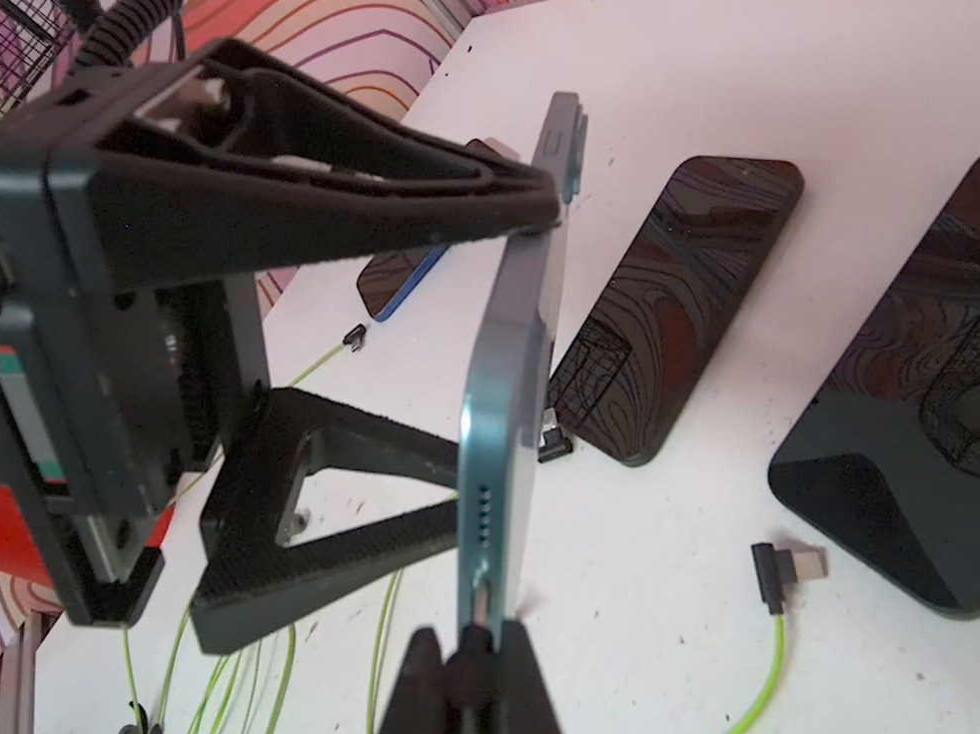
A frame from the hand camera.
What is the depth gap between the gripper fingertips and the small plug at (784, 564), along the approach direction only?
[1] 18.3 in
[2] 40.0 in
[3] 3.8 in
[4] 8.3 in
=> [3]
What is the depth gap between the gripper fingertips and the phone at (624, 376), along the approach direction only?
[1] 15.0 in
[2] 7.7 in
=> [2]
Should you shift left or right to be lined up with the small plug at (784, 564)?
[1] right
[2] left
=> [1]
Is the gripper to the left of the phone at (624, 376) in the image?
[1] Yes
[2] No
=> [1]
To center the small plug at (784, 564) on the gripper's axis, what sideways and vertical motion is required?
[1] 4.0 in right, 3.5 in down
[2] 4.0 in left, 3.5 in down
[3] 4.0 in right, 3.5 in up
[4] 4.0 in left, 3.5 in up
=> [1]
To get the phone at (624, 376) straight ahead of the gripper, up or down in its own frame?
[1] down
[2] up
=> [1]
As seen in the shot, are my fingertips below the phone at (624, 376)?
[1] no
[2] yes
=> [2]
